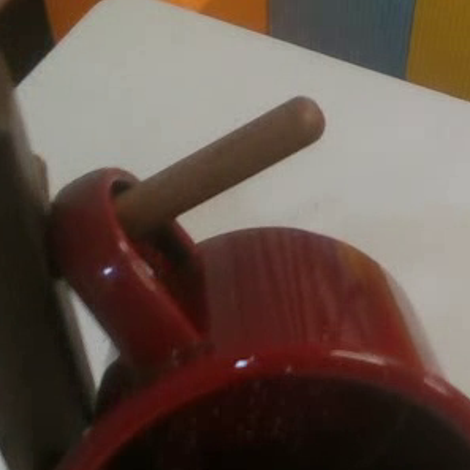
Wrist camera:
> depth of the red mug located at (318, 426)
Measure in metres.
about 0.236 m
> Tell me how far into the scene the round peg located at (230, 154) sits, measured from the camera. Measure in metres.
about 0.180 m
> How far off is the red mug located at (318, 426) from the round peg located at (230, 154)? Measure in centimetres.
about 8.1 cm
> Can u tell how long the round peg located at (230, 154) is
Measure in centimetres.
about 4.5 cm
